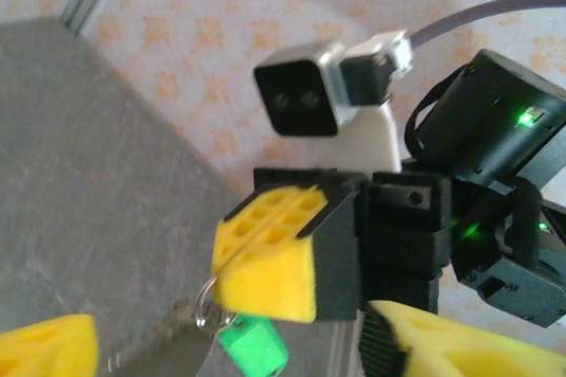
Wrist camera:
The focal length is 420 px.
Report fingertip-to-green tag at [253, 348] range.
1. 4 in 2. 6 in

1. 4 in

